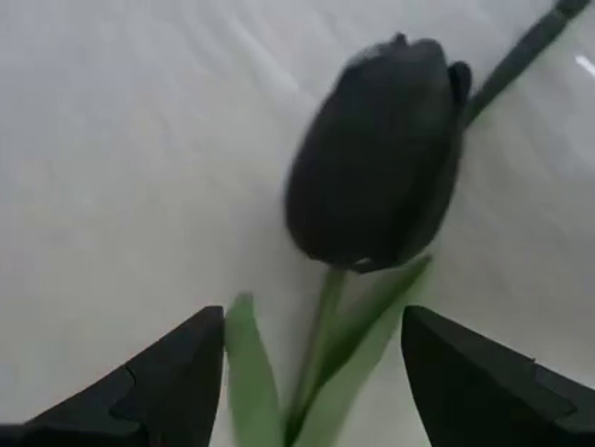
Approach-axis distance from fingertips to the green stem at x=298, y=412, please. Still 2.0 cm.
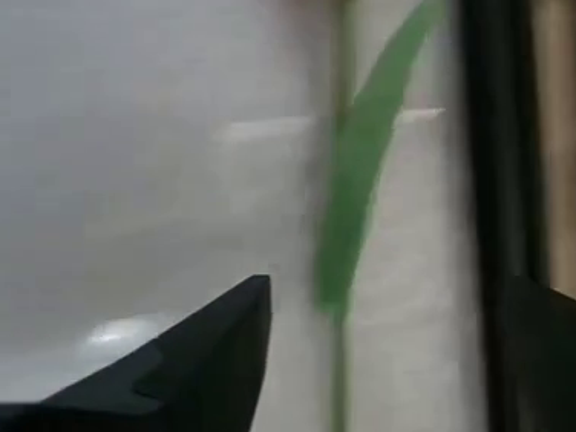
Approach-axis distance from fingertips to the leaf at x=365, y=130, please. Still 7.9 cm.
